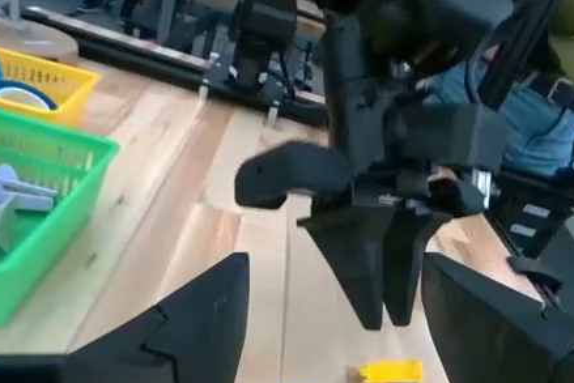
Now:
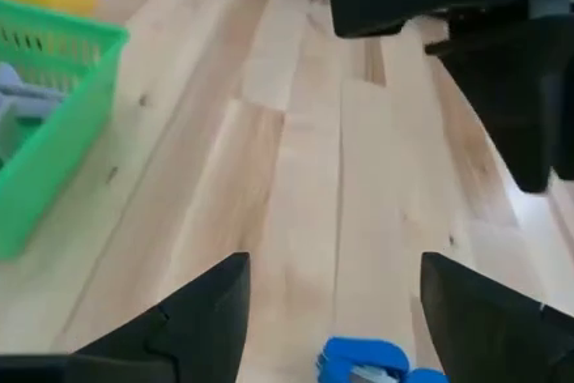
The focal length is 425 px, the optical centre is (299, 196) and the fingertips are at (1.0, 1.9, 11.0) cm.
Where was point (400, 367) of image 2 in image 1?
out of view
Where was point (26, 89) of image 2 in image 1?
[24, 186]
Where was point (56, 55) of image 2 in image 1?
[53, 160]
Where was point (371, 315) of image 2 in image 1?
[312, 380]
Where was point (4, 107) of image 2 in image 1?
[8, 200]
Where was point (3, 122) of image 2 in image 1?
[5, 212]
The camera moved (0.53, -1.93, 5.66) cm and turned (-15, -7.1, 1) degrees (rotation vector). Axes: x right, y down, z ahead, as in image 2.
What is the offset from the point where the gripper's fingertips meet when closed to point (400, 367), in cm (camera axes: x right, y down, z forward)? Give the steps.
Match in image 1: out of view, so can't triangulate
Depth ≈ 18.6 cm
Right of the camera = (x - centre x) · depth / focal length = (400 - 299) · 18.6 / 425 = 4.4 cm
Down from the camera = (y - centre y) · depth / focal length = (367 - 196) · 18.6 / 425 = 7.5 cm
Offset = (right, down, depth) - fingertips = (4.4, 7.5, 18.6) - (1.0, 1.9, 11.0) = (3.4, 5.6, 7.6) cm
Between the fingers? no
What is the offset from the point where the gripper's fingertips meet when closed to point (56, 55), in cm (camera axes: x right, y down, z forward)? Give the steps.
Match in image 1: (53, 160)
Lens distortion: small
With the camera's turn undone = (53, 160) rotated by (15, 7.1, -1) degrees = (106, 53)
Disparity in x = 106 - 56 = 50 px
Pixels from centre = 106 - 299 = -193 px
Depth = (focal length · move right - pixels from centre · move ahead) / disparity = (425 · 0.53 - (-193) · 5.66) / 50 = (225.25 - (-1092.38)) / 50 = 1317.63 / 50 = 26.4 cm
Right of the camera ≈ -15.3 cm
Down from the camera ≈ -8.8 cm
Offset = (right, down, depth) - fingertips = (-15.3, -8.8, 26.4) - (1.0, 1.9, 11.0) = (-16.3, -10.7, 15.4) cm
Between the fingers? no
